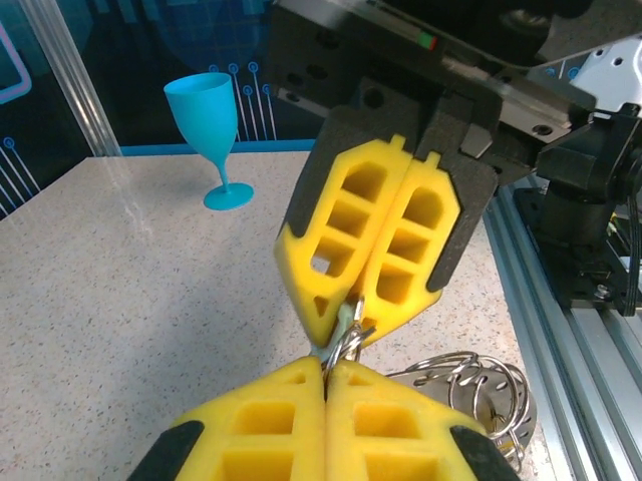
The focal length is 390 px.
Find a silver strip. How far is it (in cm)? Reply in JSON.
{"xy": [101, 132], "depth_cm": 77.4}
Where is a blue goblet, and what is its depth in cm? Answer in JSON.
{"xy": [202, 97], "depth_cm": 44.8}
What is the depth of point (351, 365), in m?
0.086
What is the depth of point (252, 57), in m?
0.664
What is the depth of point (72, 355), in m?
0.371
